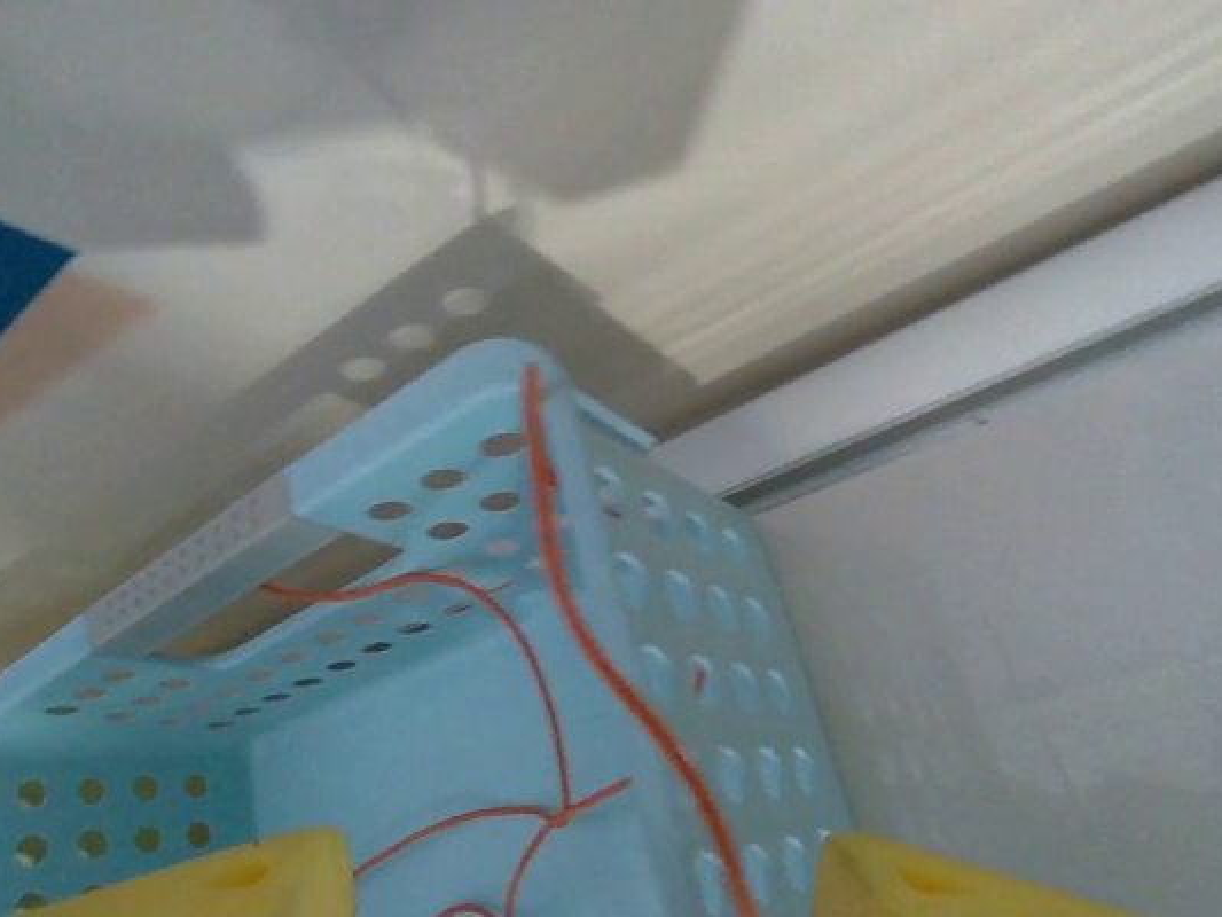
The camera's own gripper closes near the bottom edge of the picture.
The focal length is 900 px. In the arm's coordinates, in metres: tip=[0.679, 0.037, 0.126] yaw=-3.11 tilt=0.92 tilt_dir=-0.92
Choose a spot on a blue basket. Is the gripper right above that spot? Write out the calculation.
Blue basket: at (737, 711)
Spot straight below the gripper: (684, 859)
Gap right in the image ≈ -0.010 m (as if seen from straight overhead; perspective puts the point's pixel right of the landing spot)
Gap up in the image ≈ 0.020 m
Image right, in the arm's axes = (cos(yaw), sin(yaw)) = (cos(-3.11), sin(-3.11)) = (-1.000, -0.032)
Image up, in the arm's axes = (-sin(yaw), cos(yaw)) = (0.032, -1.000)
Move = gap right * image right + gap up * image up = -0.010 * (-1.000, -0.032) + 0.020 * (0.032, -1.000) = (0.011, -0.020) m
New position = tip + move = (0.679, 0.037) + (0.011, -0.020) = (0.690, 0.017) m
Length of the move = sqrt(0.011^2 + (-0.020)^2) = 0.023 m
Lined up (within 0.02 m)? 0.023 >= 0.02, so no
